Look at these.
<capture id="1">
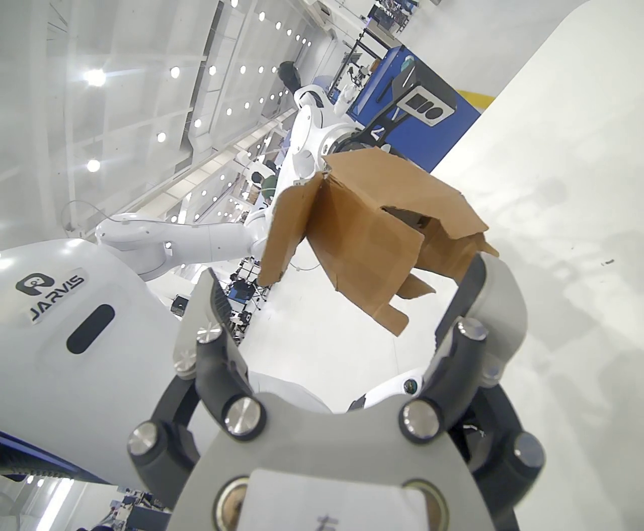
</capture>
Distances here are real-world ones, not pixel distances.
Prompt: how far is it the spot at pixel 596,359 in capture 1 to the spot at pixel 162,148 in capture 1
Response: approx. 6.52 m

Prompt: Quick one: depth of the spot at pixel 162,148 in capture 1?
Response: approx. 4.94 m

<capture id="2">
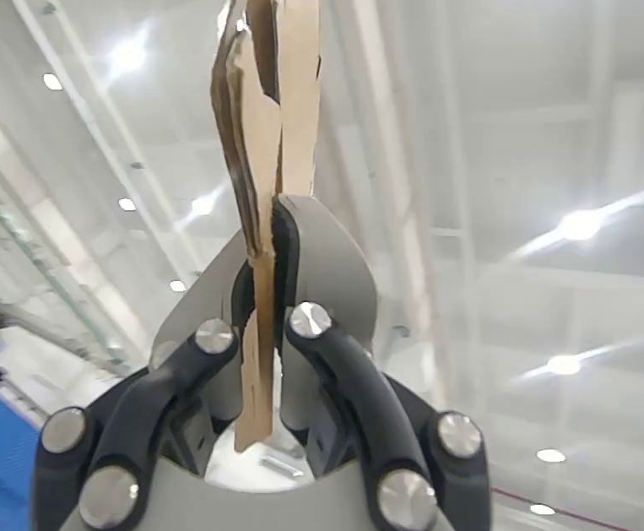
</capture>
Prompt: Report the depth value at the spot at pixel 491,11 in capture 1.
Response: approx. 2.44 m

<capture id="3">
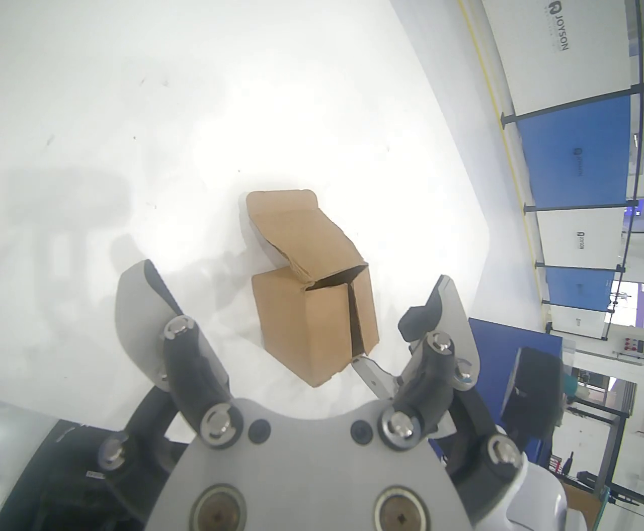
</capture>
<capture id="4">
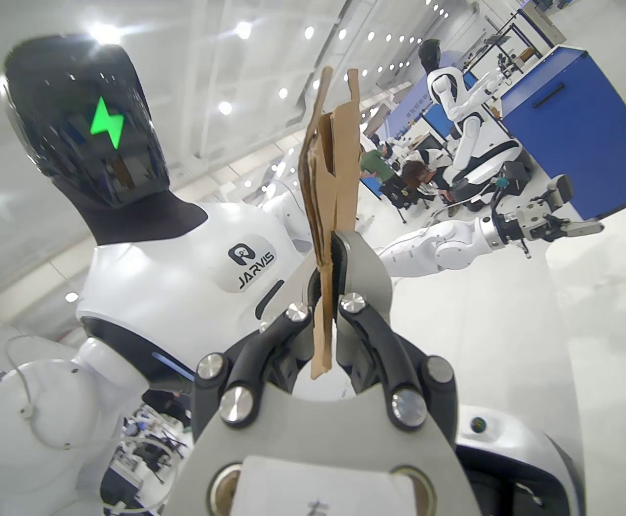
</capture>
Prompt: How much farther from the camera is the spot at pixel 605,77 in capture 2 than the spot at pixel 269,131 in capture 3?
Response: 2.82 m

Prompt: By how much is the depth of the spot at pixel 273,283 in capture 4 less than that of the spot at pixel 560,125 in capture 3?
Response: 1.91 m

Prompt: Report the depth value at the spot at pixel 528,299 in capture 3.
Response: approx. 3.88 m

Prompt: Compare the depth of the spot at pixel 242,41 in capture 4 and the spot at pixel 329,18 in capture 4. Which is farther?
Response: the spot at pixel 329,18 in capture 4

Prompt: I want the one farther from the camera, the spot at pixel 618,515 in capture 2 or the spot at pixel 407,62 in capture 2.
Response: the spot at pixel 618,515 in capture 2

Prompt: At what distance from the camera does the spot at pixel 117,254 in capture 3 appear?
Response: approx. 0.17 m

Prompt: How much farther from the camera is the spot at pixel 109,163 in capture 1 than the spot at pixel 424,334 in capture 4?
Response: 2.29 m

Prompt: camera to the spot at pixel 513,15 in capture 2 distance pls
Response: approx. 2.99 m

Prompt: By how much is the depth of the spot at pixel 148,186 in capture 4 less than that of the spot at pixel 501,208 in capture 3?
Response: 2.43 m

